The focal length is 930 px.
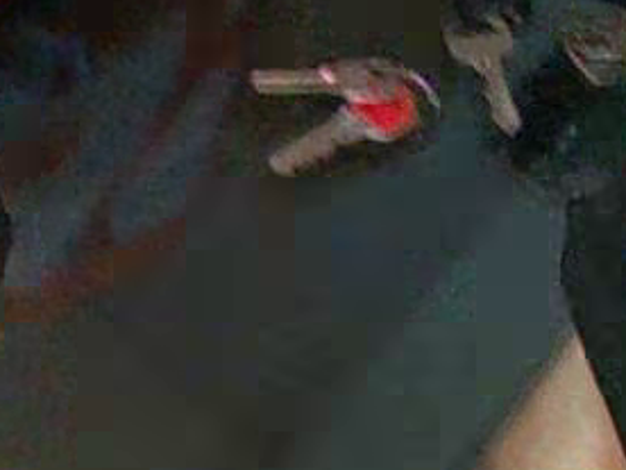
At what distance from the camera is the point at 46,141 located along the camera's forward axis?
28.0cm

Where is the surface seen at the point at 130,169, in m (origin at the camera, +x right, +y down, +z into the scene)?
(-0.056, -0.020, 0.279)

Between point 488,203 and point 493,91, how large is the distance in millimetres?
38

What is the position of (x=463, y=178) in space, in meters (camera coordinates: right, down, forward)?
(0.045, -0.018, 0.291)

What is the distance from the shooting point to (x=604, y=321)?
3.86 inches

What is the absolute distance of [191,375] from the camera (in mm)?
258

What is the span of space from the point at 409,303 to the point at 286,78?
79mm

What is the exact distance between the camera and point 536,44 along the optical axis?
314 millimetres

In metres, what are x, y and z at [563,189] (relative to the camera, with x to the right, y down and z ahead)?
(0.076, -0.015, 0.295)

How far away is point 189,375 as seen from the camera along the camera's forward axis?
25.8 cm

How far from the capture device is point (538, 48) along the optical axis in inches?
12.33

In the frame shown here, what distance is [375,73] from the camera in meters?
0.297

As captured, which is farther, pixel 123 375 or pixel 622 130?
pixel 622 130

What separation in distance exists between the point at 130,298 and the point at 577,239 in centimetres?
18.0

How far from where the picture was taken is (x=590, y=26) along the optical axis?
0.313m

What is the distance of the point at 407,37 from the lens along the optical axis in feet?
1.013

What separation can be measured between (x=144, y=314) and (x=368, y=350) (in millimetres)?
64

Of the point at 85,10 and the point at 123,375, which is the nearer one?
the point at 123,375

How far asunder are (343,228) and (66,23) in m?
0.115

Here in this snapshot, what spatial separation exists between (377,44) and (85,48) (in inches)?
3.81
